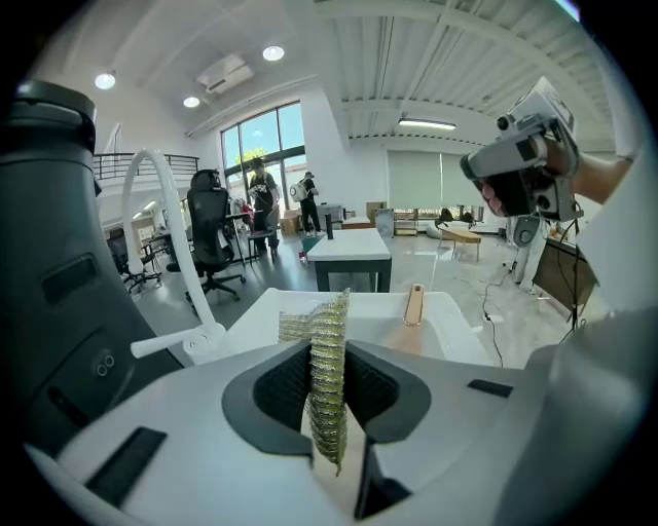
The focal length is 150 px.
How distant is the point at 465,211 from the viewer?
12.260 feet

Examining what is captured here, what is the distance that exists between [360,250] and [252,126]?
6.32m

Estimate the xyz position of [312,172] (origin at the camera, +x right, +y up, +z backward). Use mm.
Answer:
(-374, 2702, -4186)

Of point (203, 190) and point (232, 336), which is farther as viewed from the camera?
point (203, 190)

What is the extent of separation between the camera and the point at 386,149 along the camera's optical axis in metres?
3.60

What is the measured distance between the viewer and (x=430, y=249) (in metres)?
2.91

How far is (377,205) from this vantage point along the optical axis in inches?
162.92

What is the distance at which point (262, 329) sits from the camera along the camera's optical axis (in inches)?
11.12

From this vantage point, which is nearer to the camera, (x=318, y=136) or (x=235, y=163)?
(x=318, y=136)

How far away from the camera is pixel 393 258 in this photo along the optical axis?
103.26 inches

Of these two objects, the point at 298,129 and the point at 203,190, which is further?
the point at 298,129

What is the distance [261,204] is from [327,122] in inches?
141.12

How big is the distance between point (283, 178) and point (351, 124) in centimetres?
272.8

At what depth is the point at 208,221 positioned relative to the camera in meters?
1.04

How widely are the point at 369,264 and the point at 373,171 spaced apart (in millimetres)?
4283

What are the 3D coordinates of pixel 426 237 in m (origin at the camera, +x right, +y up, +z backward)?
(2.754, 0.692, -3.745)

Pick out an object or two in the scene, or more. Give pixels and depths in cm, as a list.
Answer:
- pan handle (413, 304): 29.0 cm
- scrubber (327, 379): 8.0 cm

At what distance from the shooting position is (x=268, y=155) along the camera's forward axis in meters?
4.41
